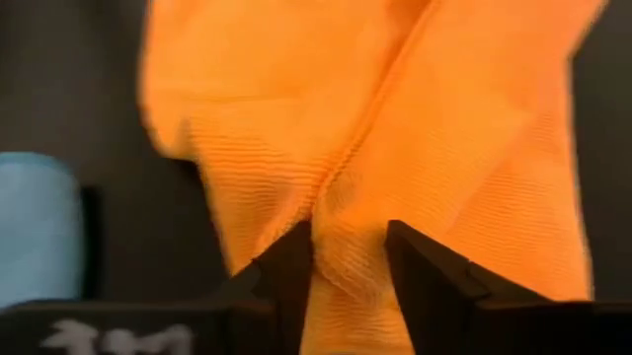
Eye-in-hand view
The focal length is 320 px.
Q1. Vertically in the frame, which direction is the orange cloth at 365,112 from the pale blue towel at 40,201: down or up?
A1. up

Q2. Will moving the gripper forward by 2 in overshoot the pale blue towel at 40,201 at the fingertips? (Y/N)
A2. Y

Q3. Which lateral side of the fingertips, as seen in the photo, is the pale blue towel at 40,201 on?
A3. left

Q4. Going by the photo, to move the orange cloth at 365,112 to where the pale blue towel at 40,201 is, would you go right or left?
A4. left

